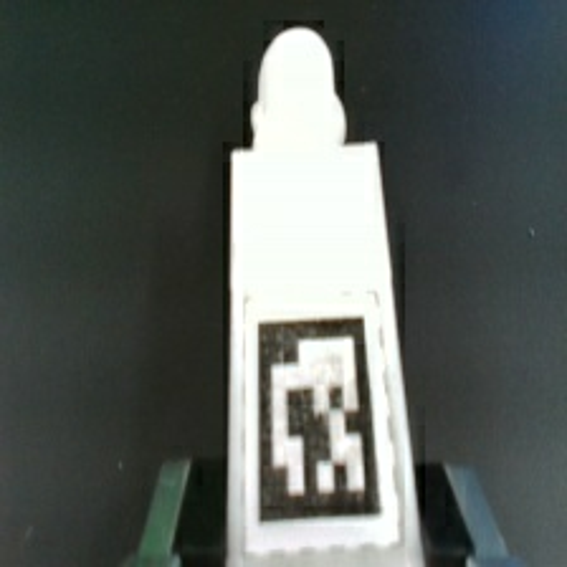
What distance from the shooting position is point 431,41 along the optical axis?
0.140 m

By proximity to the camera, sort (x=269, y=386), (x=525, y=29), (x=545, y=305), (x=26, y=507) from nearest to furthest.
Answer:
(x=269, y=386), (x=26, y=507), (x=545, y=305), (x=525, y=29)

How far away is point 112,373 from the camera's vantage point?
0.326ft

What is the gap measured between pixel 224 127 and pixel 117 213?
0.034 metres

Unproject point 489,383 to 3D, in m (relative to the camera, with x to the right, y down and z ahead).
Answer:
(0.053, 0.015, 0.104)

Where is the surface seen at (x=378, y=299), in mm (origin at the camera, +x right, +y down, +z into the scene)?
(16, 2, 71)

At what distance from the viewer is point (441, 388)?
0.103 m

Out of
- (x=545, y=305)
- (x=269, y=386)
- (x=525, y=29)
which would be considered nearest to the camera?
(x=269, y=386)

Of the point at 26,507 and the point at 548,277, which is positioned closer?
the point at 26,507

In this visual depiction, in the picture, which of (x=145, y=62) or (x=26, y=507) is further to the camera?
(x=145, y=62)

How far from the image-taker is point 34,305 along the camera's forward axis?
0.103 m

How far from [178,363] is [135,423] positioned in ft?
0.042

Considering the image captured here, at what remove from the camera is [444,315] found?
4.30 inches

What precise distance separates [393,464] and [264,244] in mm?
31

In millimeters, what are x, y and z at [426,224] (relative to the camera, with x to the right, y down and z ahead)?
(41, -9, 117)

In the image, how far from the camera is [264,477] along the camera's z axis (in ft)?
0.204

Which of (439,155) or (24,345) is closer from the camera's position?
(24,345)

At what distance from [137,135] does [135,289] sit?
0.030 m

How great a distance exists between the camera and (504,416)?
10.2cm

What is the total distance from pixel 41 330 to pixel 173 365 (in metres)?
0.034

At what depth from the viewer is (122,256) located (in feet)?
0.356

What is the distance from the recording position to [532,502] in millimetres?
96

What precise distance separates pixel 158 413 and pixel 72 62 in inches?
2.94
